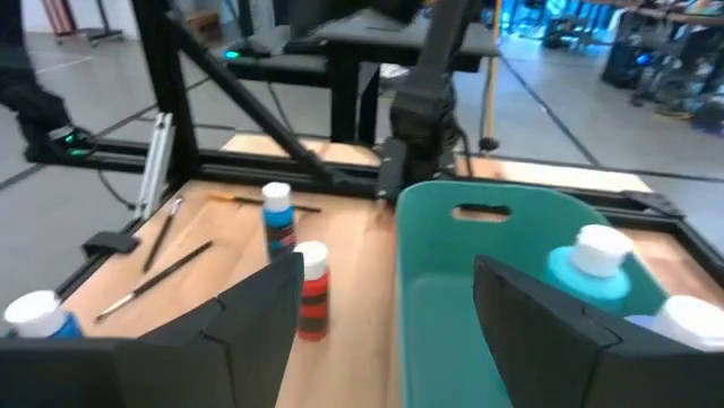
**Question:** A hand sweeping in sideways from the right side of the frame would come level with which one first, the small white cap at 312,249 or the blue bottle at 586,273?
**Answer:** the blue bottle

**Question:** An instruction says 'move ___ from the small white cap at 312,249 to reach the blue bottle at 586,273' in the camera's view. Which word would make it wrong, right or left?
**Answer:** left

